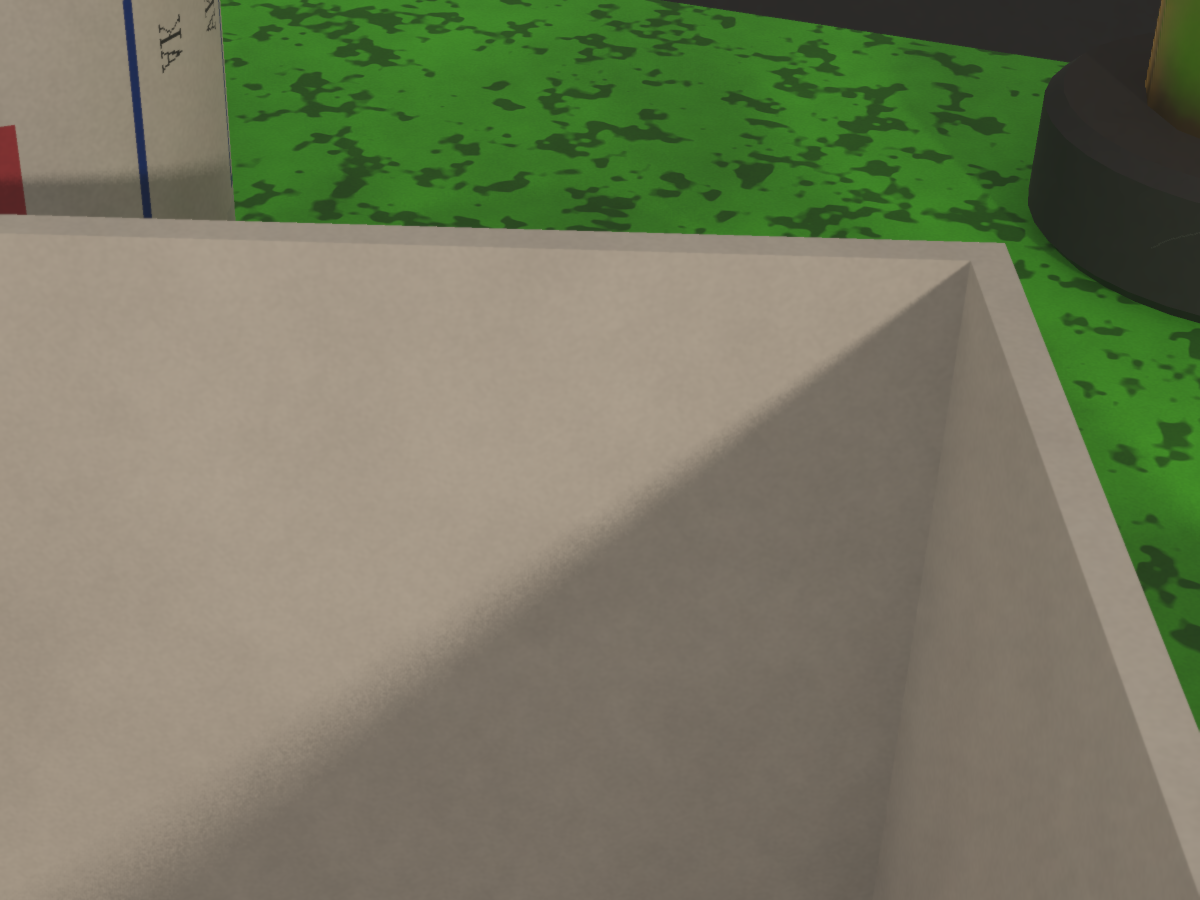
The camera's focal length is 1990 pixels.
Input: The spot at pixel (222, 867) vs the spot at pixel (1158, 878): is the first one nearer the camera? Format: JSON
Output: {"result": false}
Input: The spot at pixel (664, 762) and the spot at pixel (154, 333): which is further from the camera? Format: JSON
Output: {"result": "spot at pixel (664, 762)"}
Input: What's the distance from my viewpoint to the spot at pixel (400, 327)? Answer in metres. Format: JSON
Output: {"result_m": 0.225}
Input: Depth estimate for the spot at pixel (920, 602), please. Answer in metres. Format: JSON
Output: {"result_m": 0.246}
Input: What's the distance from my viewpoint to the spot at pixel (597, 543)? Answer in metres. Format: JSON
Output: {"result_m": 0.242}
